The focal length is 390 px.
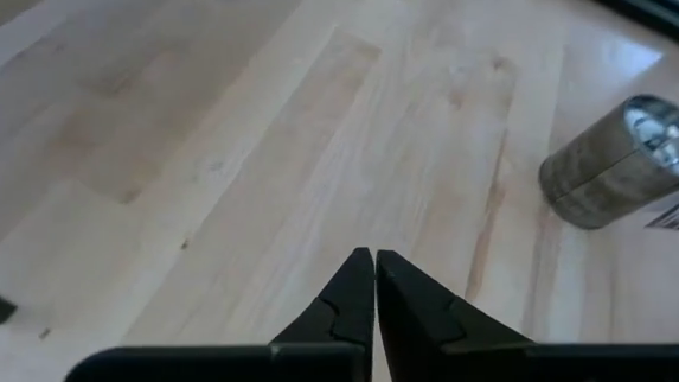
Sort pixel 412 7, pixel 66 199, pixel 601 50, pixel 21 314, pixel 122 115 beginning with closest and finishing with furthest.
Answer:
1. pixel 21 314
2. pixel 66 199
3. pixel 122 115
4. pixel 412 7
5. pixel 601 50

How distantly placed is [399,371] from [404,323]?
1.3 cm

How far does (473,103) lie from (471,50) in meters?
0.08

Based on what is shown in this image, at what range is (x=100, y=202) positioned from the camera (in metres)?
0.25

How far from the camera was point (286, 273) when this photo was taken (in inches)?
10.07

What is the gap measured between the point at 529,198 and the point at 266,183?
8.89 inches

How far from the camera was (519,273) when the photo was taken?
0.974 ft

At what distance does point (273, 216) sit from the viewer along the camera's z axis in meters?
0.27

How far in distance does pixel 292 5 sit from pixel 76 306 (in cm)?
31.6

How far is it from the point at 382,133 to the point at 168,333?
21.9 centimetres

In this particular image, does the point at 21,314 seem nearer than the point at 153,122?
Yes

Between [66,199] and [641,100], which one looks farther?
[641,100]

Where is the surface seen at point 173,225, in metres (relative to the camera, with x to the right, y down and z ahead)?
(-0.110, 0.023, 0.253)

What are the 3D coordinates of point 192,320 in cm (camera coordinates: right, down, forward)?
(-8.9, 7.9, 23.0)

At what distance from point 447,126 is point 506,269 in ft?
0.45

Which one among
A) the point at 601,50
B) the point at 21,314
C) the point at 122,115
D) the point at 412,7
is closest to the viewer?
the point at 21,314

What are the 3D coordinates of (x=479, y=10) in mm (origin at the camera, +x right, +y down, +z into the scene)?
(164, -212, 452)

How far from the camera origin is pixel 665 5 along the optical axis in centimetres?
53.8

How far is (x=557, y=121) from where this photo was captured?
391 mm

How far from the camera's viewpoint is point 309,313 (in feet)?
0.22

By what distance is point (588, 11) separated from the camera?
0.51 meters

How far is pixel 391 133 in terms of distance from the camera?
0.33 metres

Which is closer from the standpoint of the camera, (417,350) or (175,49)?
(417,350)
